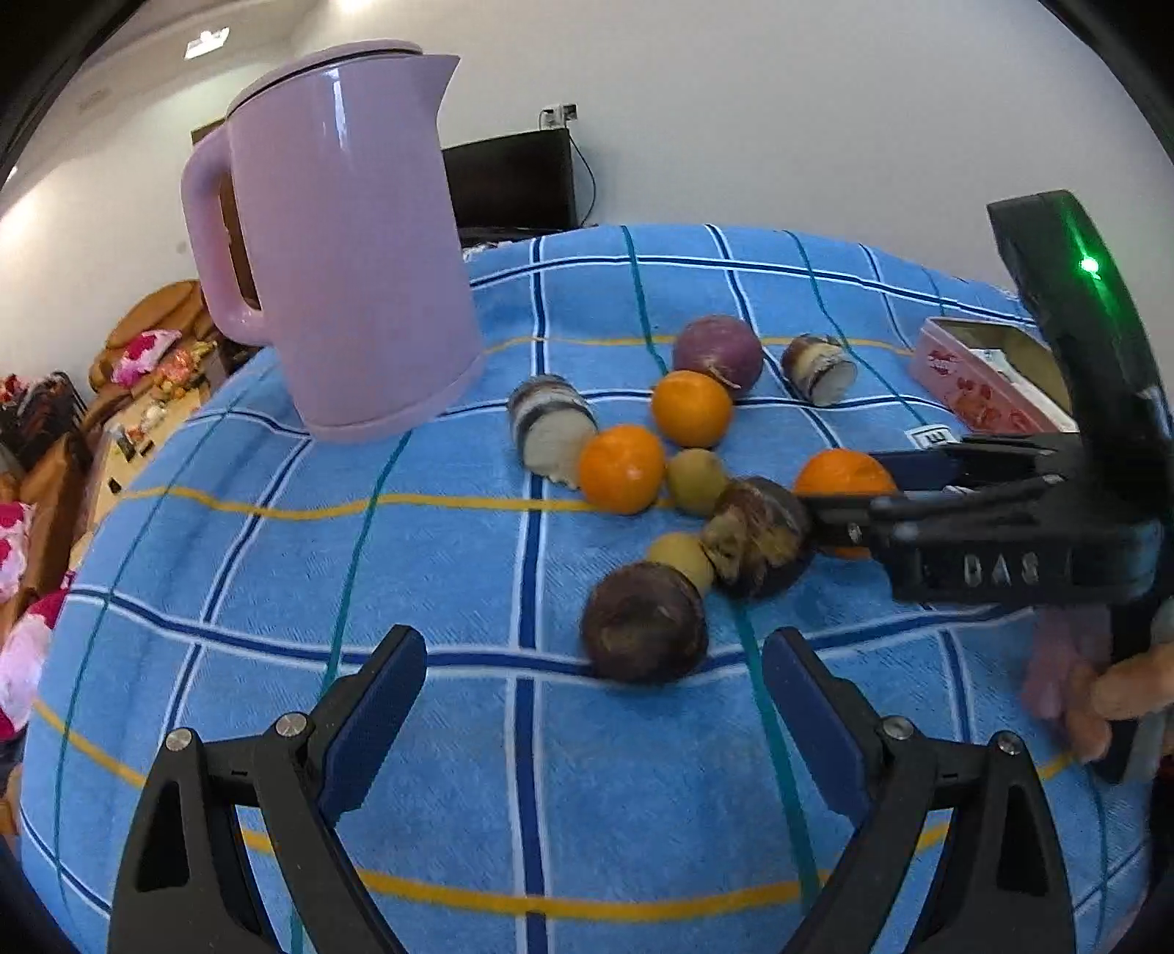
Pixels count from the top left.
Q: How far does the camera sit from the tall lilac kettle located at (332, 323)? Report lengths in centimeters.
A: 19.7
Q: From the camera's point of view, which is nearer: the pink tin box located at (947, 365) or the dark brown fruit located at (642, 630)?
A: dark brown fruit
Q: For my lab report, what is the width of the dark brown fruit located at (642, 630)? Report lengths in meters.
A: 0.038
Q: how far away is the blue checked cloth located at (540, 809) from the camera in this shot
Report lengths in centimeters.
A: 10.8
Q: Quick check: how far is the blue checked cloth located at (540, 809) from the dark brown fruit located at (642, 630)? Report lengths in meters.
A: 0.062
